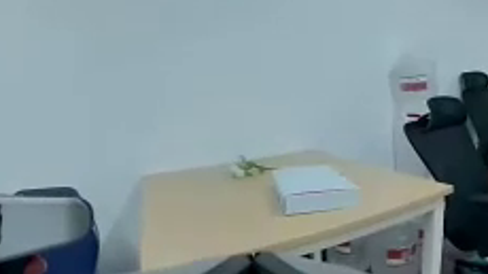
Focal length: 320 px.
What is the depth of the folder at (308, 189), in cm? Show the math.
Real size ≈ 24.7 cm
Edges: (275, 193), (353, 184)
Size in pixels = √((353 - 275)² + (193 - 184)²) = 79 px
Distance from the camera = focal length × real size / size in pixels = 320 × 24.7 / 79 = 100.1 cm
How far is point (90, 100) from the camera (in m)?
1.514
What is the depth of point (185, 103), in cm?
167.1
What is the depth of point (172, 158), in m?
1.637
